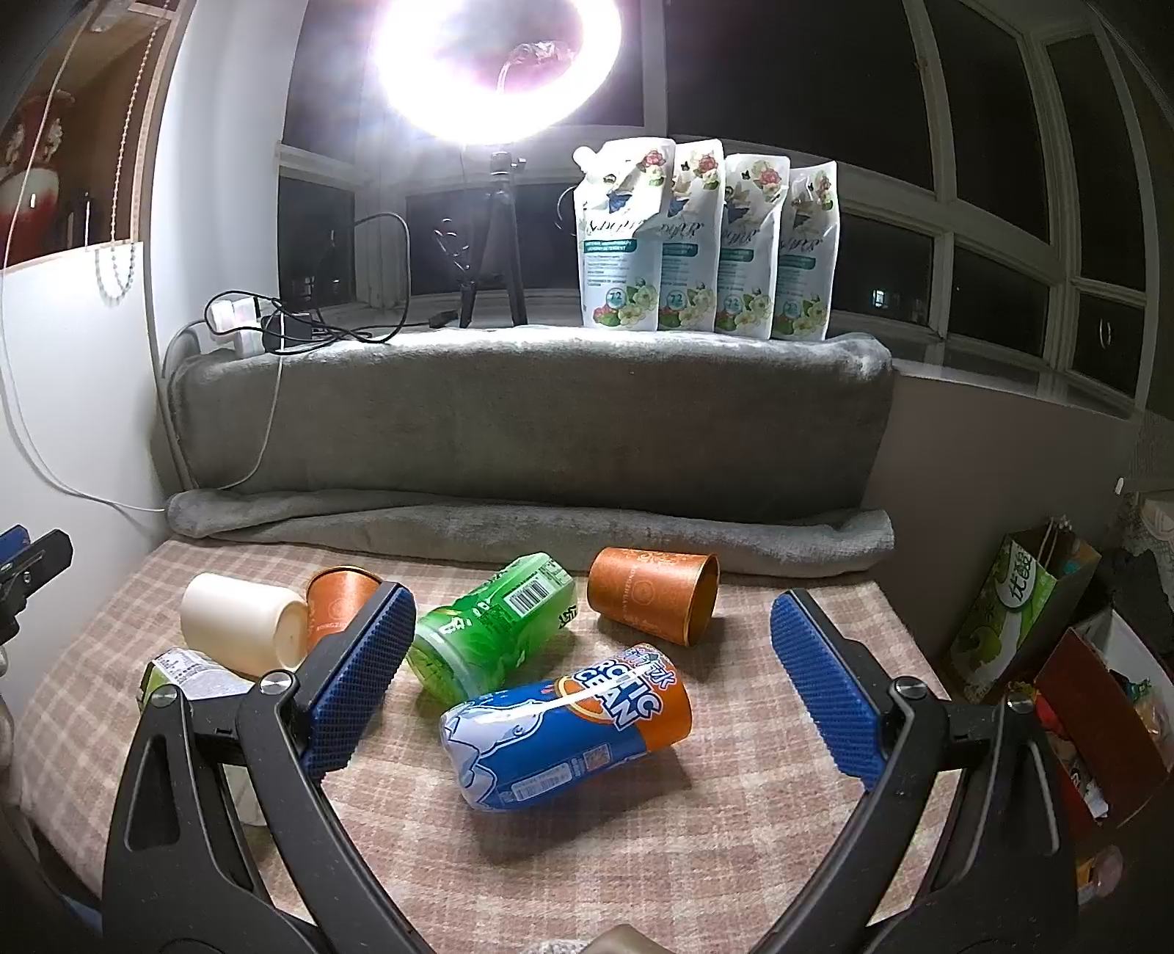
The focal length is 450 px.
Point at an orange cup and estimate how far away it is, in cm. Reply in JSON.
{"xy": [666, 594], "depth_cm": 29.0}
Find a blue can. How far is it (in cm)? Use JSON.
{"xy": [527, 743], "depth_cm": 18.0}
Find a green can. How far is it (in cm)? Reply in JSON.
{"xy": [470, 643], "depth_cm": 24.3}
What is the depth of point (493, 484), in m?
0.42
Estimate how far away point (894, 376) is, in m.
0.35
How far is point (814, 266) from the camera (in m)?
0.43
